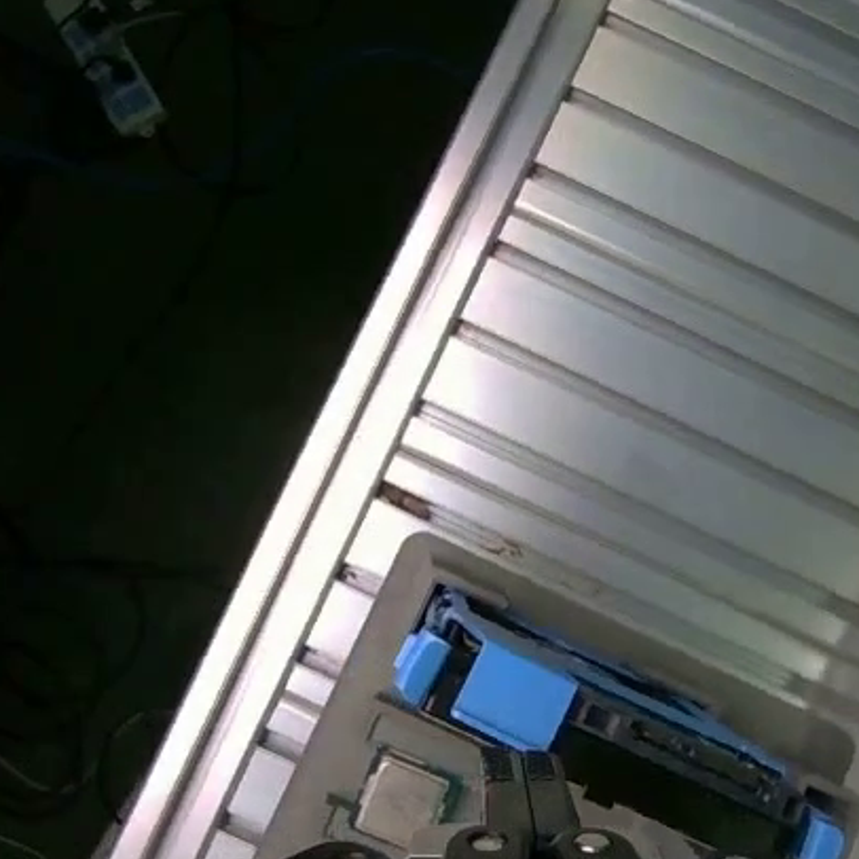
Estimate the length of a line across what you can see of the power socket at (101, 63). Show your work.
True size ≈ 7.3 cm
Edge pixels: (85, 74), (129, 48)
Size in pixels = √((129 - 85)² + (74 - 48)²) = 51 px
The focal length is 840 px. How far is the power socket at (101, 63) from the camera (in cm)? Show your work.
Depth = focal length · true size / size in pixels = 840 · 7.3 / 51 = 120.2 cm
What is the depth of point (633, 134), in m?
0.38
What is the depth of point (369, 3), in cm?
122.8
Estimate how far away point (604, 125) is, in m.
0.38
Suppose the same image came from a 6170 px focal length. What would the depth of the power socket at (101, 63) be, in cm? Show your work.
Depth = focal length · true size / size in pixels = 6170 · 7.3 / 51 = 883.2 cm
